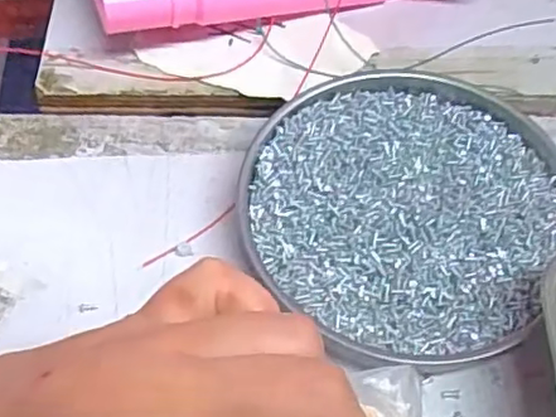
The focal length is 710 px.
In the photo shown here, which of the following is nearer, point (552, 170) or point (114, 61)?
point (552, 170)

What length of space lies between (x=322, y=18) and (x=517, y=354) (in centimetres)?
18.6

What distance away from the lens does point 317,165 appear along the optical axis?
0.302 metres

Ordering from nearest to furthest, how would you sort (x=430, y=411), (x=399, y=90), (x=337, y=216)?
(x=430, y=411) → (x=337, y=216) → (x=399, y=90)

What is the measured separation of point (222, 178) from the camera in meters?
0.318

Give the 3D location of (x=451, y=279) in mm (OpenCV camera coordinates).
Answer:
(69, 28, 281)

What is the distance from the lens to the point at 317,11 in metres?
0.351

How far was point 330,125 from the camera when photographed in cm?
31.4

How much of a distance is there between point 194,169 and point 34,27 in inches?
43.00

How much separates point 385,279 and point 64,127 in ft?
0.538

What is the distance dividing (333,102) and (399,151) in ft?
0.121

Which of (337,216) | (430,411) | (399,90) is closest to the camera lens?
(430,411)

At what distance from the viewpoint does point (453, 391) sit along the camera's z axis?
0.267 metres

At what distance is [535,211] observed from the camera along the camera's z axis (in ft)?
0.950

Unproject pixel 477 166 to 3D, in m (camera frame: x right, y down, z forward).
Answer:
(0.086, -0.018, 0.306)

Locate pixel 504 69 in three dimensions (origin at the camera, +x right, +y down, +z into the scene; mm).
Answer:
(110, -67, 342)

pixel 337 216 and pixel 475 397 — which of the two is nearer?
pixel 475 397

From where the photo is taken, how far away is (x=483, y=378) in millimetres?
269

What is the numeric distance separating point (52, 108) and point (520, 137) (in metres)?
0.213

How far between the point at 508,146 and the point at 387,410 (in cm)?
14.0

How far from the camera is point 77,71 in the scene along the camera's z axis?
0.334 metres

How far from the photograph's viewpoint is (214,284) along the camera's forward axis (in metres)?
0.195

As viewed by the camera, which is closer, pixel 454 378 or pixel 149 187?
pixel 454 378
